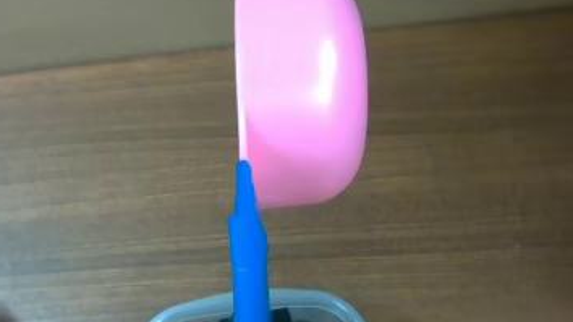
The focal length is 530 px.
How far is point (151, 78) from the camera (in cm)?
54.8
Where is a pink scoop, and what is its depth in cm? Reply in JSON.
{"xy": [301, 62], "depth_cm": 12.9}
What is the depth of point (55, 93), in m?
0.55
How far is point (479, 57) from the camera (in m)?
0.53
